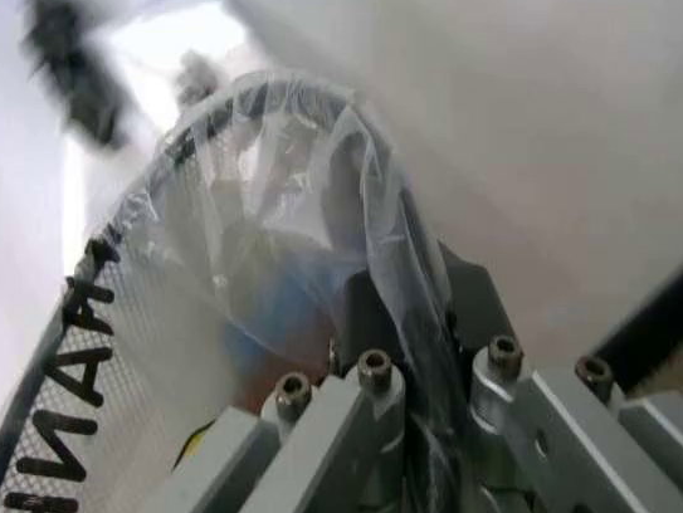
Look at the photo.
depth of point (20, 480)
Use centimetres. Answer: It's 18.5 centimetres away.
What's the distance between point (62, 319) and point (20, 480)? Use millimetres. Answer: That's roughly 54 millimetres.
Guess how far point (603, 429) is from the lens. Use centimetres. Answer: Roughly 6.8 centimetres.
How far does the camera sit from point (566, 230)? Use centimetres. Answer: It's roughly 36.4 centimetres from the lens.
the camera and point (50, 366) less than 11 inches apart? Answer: Yes.
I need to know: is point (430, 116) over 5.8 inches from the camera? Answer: Yes.
